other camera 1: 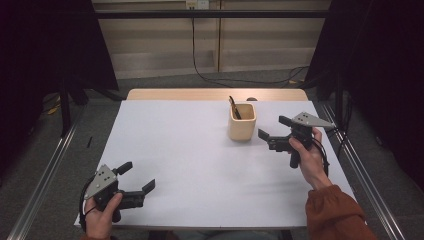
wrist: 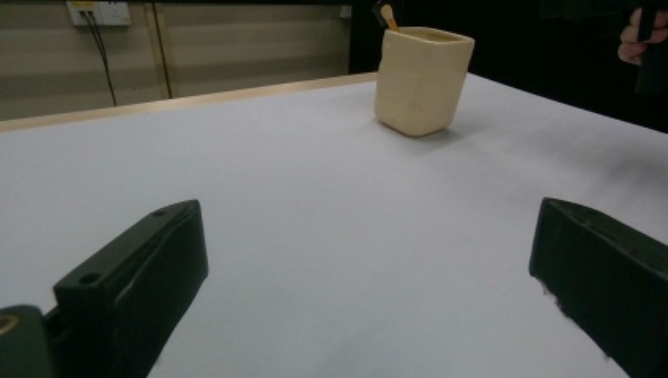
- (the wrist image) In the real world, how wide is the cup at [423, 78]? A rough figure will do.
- Around 10 centimetres across.
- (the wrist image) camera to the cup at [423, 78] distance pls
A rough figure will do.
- The depth is 37 centimetres.
